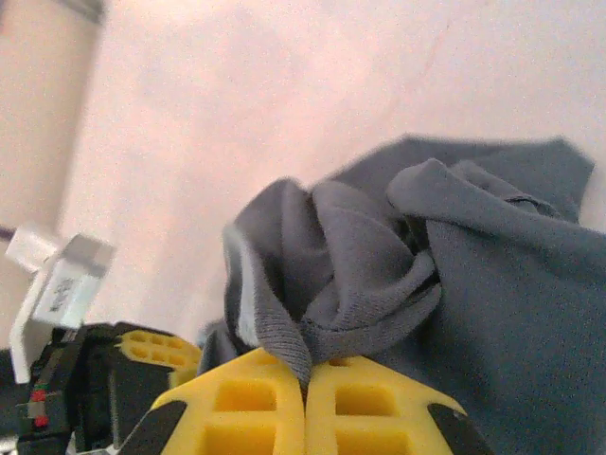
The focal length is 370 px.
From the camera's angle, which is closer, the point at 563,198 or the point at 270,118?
the point at 563,198

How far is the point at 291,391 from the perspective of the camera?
0.068 m

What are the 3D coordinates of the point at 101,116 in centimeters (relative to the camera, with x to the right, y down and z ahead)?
(-33.1, -18.5, 61.3)

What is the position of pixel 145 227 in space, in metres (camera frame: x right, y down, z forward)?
(-0.202, -0.001, 0.482)

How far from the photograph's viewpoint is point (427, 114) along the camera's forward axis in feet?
0.930

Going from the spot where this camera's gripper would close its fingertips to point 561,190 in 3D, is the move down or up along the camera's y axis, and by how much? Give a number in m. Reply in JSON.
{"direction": "up", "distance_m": 0.055}

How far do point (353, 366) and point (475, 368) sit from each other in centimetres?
11.4

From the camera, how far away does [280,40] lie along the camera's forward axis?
391mm

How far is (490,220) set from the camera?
164mm

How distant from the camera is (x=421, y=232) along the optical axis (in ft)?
0.571

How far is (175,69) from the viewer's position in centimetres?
50.3

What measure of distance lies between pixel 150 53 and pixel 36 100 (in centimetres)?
26.7

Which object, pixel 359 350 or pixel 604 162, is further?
pixel 604 162

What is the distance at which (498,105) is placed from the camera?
0.254 metres

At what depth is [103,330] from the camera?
0.236 m

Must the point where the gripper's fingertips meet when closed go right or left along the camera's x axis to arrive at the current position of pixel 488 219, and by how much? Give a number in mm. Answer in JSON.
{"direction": "right", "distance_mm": 82}

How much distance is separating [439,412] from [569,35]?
277 millimetres

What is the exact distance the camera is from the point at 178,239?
436mm

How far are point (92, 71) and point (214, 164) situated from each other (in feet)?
1.407

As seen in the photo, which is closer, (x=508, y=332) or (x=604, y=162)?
(x=508, y=332)

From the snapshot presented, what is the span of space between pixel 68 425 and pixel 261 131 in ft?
0.956

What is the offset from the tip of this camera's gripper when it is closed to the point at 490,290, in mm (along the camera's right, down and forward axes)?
(82, -6, 69)

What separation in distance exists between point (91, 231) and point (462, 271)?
1.854 ft

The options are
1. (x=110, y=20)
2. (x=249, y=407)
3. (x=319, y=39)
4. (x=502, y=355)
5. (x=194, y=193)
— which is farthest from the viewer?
(x=110, y=20)

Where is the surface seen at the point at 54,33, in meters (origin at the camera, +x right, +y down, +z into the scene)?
(-0.450, -0.353, 0.672)

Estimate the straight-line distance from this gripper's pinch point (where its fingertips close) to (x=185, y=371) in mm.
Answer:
166

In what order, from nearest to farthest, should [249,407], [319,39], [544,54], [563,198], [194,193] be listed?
[249,407] → [563,198] → [544,54] → [319,39] → [194,193]
